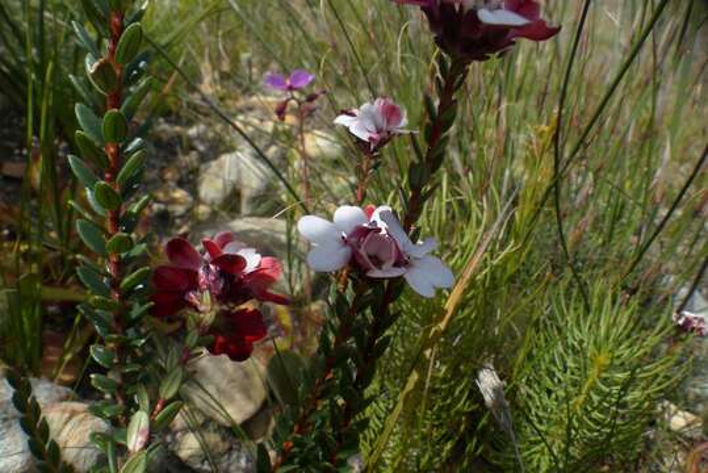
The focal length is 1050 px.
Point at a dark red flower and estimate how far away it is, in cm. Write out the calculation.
Location: (213, 276)
Edges: (153, 281), (280, 270)
Size in pixels = sqrt((280 - 153)**2 + (281 - 270)**2) = 127 px
Actual size ~ 4.1 cm
Distance from the camera = focal length * actual size / size in pixels = 1050 * 4.1 / 127 = 33.9 cm
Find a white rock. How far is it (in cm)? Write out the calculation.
Location: (226, 389)
Edges: (187, 384), (265, 394)
Size in pixels = sqrt((265 - 187)**2 + (394 - 384)**2) = 79 px
Actual size ~ 4.1 cm
Distance from the camera = focal length * actual size / size in pixels = 1050 * 4.1 / 79 = 54.5 cm
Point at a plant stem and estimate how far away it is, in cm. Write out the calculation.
Location: (112, 180)
Edges: (112, 11), (124, 421)
Size in pixels = sqrt((124 - 112)**2 + (421 - 11)**2) = 410 px
Actual size ~ 12.9 cm
Distance from the camera = focal length * actual size / size in pixels = 1050 * 12.9 / 410 = 33.0 cm
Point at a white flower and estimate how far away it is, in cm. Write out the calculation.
Location: (373, 248)
Edges: (298, 224), (453, 276)
Size in pixels = sqrt((453 - 298)**2 + (276 - 224)**2) = 163 px
Actual size ~ 5.1 cm
Distance from the camera = focal length * actual size / size in pixels = 1050 * 5.1 / 163 = 32.9 cm
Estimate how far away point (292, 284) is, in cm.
61.3
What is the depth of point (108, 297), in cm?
34.2
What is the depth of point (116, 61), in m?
0.317
